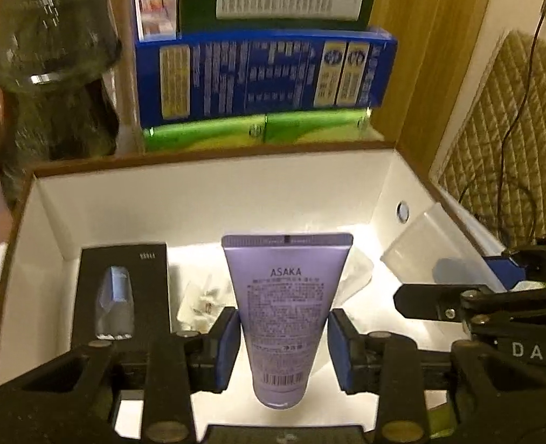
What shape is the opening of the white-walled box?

Roughly rectangular

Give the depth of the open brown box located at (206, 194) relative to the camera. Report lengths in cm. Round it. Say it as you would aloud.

Thirty-six centimetres.

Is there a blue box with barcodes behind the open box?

Yes, there is.

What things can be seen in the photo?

A purple tube between gripper fingers, an open box with white inner walls, a flat black package, a blue box, bright green packaging and a dark jar-like object.

